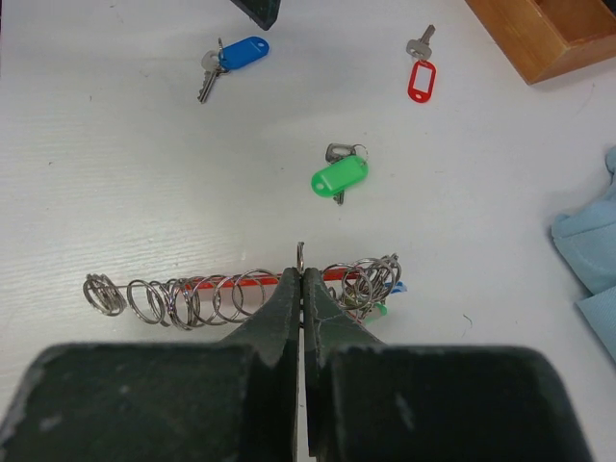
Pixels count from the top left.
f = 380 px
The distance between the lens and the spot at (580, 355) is 0.282 metres.
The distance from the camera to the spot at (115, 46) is 0.292 metres.
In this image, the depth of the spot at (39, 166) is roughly 0.248 metres.
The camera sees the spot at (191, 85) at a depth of 0.294 metres.
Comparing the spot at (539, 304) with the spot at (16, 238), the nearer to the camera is the spot at (16, 238).
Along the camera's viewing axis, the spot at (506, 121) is 0.351 metres out.
